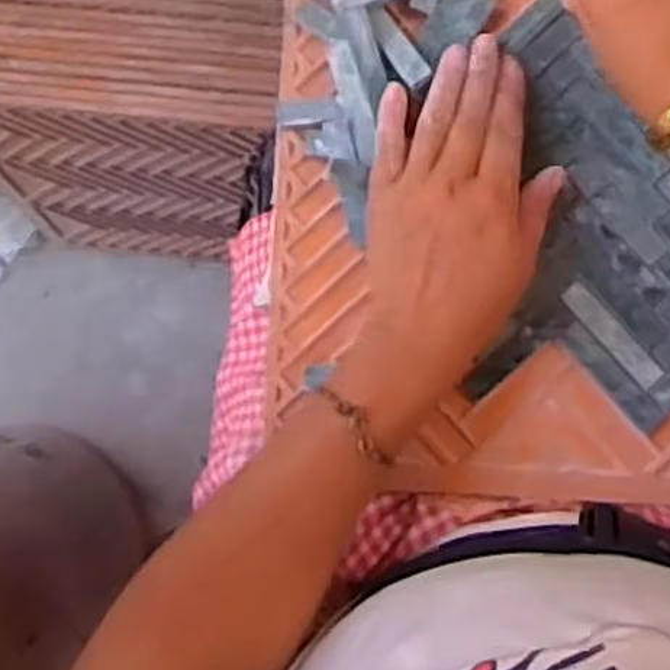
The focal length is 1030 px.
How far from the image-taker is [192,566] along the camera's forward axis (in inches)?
16.67

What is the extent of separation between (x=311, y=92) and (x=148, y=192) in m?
0.368

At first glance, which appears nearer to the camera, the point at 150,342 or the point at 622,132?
the point at 622,132

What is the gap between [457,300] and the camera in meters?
0.464

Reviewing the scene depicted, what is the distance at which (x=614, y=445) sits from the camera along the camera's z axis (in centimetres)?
50.5

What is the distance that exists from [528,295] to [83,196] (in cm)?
49.2

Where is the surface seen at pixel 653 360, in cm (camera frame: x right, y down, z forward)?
(15.5, 1.3, 49.4)

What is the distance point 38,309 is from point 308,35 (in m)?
0.555

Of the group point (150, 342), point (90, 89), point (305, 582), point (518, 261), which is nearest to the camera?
point (305, 582)

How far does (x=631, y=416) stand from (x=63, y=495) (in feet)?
1.614

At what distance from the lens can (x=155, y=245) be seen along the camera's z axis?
968 mm

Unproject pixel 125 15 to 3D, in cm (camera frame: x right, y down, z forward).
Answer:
(-14.4, -22.0, 70.8)

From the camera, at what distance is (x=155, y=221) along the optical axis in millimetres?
908

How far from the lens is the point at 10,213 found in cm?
97.1

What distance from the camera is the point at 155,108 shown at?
713 millimetres

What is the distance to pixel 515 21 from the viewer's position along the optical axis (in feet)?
1.626

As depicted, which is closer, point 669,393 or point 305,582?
point 305,582

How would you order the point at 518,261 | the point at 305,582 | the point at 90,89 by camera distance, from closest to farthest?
the point at 305,582
the point at 518,261
the point at 90,89

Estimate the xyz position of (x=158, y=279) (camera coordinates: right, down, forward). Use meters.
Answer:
(-0.167, -0.054, 1.001)

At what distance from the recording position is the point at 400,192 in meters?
0.482

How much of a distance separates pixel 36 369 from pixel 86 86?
35.7 cm

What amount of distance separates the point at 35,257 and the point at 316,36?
54.5cm
